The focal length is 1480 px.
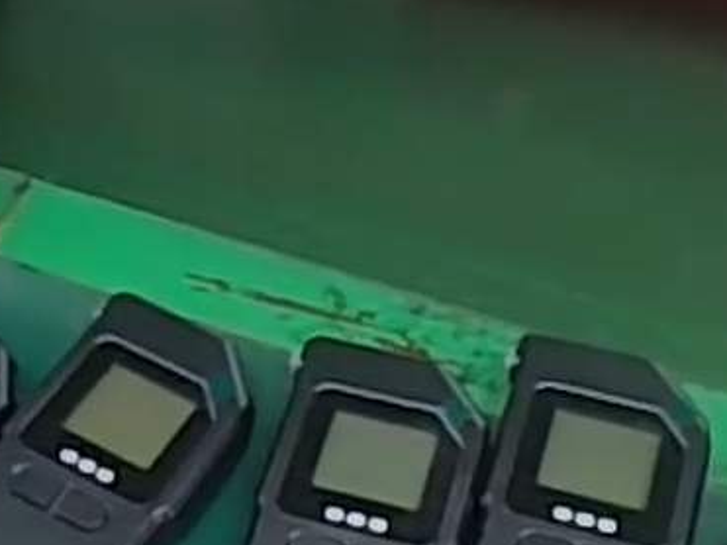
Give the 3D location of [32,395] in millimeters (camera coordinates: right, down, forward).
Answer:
(-96, 35, 428)

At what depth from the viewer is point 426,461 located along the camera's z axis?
0.410 meters

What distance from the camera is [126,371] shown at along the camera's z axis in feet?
1.408

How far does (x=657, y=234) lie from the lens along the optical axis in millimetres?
534

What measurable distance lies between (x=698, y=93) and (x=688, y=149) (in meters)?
0.027

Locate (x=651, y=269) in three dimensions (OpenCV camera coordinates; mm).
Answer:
(101, -1, 523)

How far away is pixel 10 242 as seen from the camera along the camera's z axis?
483 millimetres

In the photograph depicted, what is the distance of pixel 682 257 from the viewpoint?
52.7 centimetres

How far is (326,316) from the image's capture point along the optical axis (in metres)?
0.468

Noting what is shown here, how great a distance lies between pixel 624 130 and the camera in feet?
1.841

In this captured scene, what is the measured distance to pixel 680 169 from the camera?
551mm

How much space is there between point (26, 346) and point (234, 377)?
65 millimetres

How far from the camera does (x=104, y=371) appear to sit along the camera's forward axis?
1.410 ft

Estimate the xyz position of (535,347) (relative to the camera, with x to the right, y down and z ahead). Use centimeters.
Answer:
(5.1, 2.2, 43.6)

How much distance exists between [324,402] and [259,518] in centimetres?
4.0
